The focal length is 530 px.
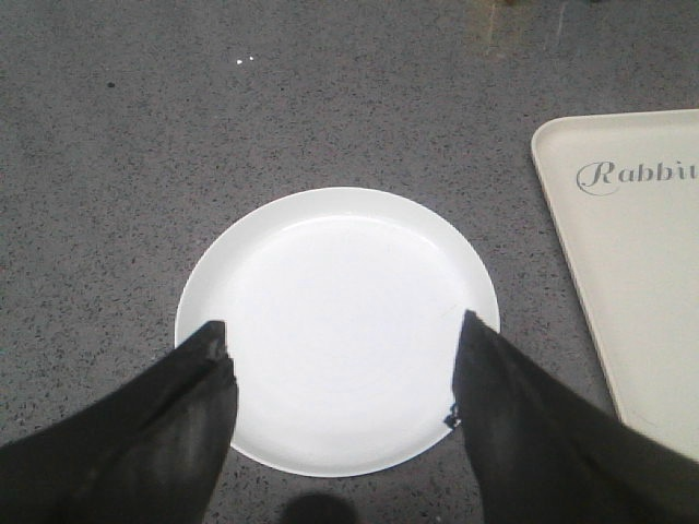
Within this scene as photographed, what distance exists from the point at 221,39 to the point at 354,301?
0.322 metres

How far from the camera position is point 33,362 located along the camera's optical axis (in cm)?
31.9

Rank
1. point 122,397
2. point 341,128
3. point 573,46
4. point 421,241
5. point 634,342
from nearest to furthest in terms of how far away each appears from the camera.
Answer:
point 122,397 < point 634,342 < point 421,241 < point 341,128 < point 573,46

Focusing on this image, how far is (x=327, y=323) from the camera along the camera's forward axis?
324mm

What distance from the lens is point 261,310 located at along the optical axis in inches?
13.02

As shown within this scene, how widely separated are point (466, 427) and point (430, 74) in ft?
1.319

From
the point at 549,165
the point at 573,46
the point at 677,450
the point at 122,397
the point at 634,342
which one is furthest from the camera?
the point at 573,46

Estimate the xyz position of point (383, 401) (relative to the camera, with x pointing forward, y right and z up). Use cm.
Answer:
(29.2, 1.8, -8.9)

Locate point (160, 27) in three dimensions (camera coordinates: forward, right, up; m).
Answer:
(0.538, -0.190, 0.209)

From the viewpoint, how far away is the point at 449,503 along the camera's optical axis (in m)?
0.260

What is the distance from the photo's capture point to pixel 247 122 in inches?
17.38

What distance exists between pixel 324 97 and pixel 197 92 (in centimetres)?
11.3

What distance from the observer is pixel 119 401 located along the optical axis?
3.20 inches

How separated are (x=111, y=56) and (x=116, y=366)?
0.328 m

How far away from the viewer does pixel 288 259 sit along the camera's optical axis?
1.155 feet

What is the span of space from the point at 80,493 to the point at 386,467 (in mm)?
218

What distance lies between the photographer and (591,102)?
42.9 centimetres

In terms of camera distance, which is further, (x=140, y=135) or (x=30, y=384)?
(x=140, y=135)

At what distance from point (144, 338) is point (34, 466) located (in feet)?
0.905

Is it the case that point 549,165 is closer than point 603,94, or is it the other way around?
point 549,165

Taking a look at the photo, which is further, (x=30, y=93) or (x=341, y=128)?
(x=30, y=93)

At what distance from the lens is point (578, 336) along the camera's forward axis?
1.012ft

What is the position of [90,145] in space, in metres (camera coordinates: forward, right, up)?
(0.434, -0.210, 0.074)
